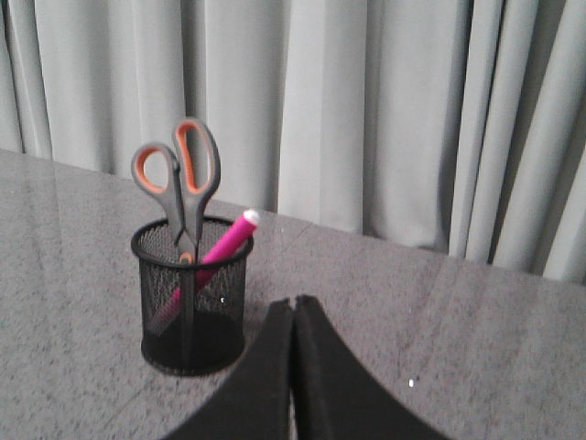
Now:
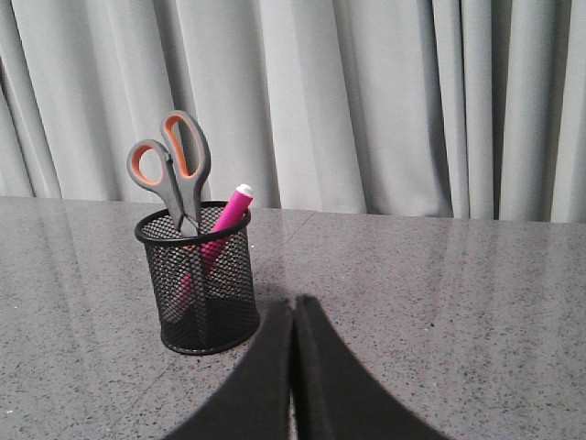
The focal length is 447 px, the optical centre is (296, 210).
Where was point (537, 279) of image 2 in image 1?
[525, 341]
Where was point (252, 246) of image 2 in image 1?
hidden
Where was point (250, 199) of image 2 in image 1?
[254, 226]
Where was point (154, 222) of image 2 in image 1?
[151, 231]
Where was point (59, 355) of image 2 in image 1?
[33, 351]
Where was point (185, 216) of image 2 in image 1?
[185, 231]
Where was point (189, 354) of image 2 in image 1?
[168, 373]
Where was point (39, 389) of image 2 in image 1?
[10, 389]
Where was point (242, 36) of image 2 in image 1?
[266, 31]
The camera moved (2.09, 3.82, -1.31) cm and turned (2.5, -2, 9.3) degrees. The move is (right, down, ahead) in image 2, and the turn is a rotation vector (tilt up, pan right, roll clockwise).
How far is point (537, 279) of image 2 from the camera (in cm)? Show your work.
In image 1: (525, 341)
Lens distortion: small
With the camera's turn undone = (525, 341) rotated by (-2.5, 2, -9.3) degrees = (568, 324)
Disparity in y = 324 - 279 = 45 px
Pixels from centre = 324 - 210 = 114 px
Depth = (focal length * move down - pixels from centre * move ahead) / disparity = (447 * 3.82 - 114 * (-1.31)) / 45 = (1707.54 - (-149.34)) / 45 = 1856.88 / 45 = 41.3 cm
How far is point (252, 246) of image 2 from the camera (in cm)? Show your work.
In image 1: hidden, so can't triangulate
Depth by eye ≈ 53.8 cm
